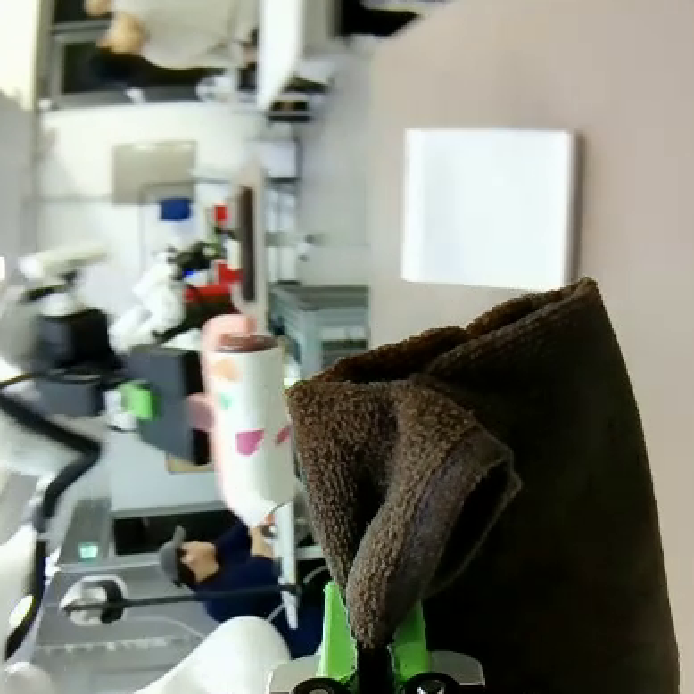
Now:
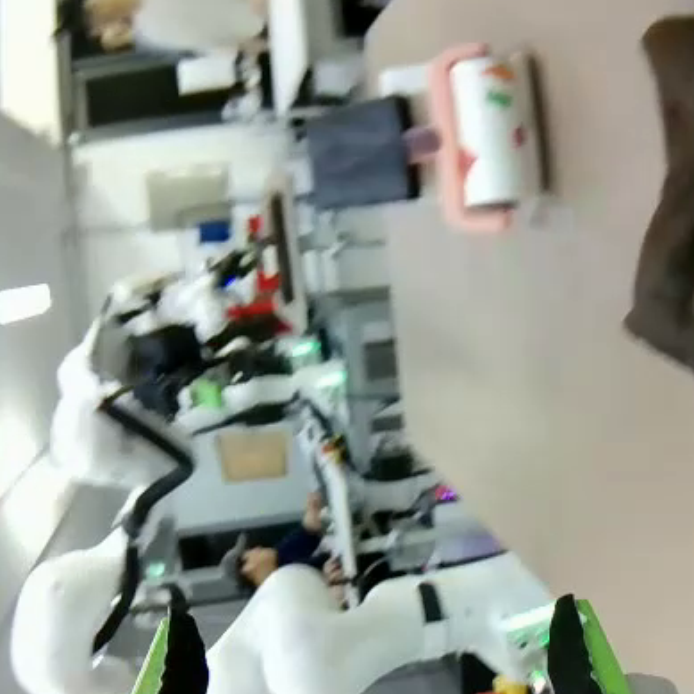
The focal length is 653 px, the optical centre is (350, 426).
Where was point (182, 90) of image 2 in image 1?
[160, 64]
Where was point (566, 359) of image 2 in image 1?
hidden
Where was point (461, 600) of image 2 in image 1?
hidden
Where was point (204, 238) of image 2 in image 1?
[164, 216]
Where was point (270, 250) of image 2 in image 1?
[234, 244]
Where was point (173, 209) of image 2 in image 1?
[137, 184]
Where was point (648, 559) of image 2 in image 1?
hidden
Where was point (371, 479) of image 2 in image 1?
hidden
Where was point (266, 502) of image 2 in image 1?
[208, 489]
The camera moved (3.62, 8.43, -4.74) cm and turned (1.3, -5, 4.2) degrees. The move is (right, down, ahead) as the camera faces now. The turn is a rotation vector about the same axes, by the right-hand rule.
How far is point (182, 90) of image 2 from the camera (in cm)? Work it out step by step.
Same point in image 1: (160, 64)
Lens distortion: too large to triangulate
Depth ≈ 486.5 cm
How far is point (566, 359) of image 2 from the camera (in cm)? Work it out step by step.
Same point in image 1: hidden, so can't triangulate
Depth ≈ 44.6 cm
